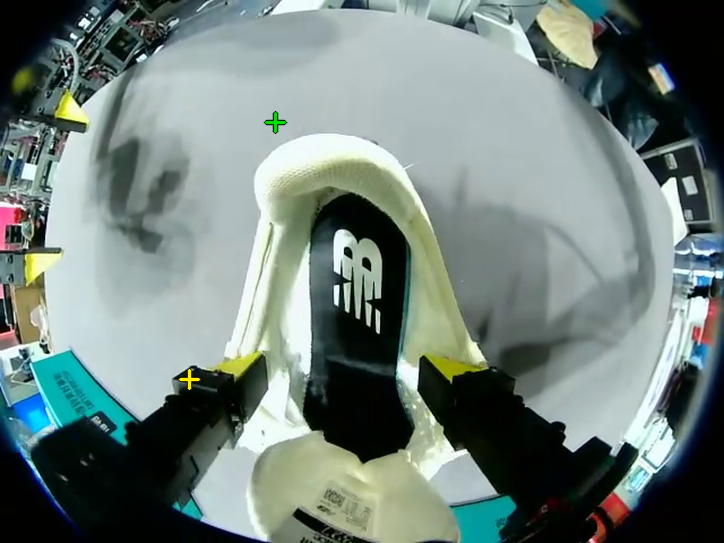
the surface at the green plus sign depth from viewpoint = 17.2 cm.
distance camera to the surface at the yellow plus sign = 5.9 cm.
